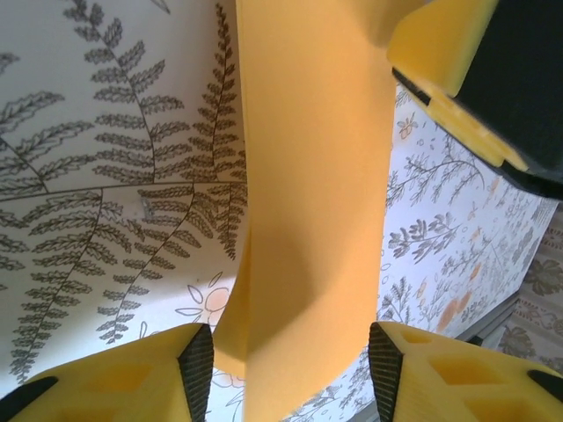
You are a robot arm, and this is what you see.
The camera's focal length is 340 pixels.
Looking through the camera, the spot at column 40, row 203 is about 78 mm away.
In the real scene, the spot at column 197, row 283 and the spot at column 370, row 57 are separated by 106 mm, point to point.
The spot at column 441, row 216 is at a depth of 240 mm.
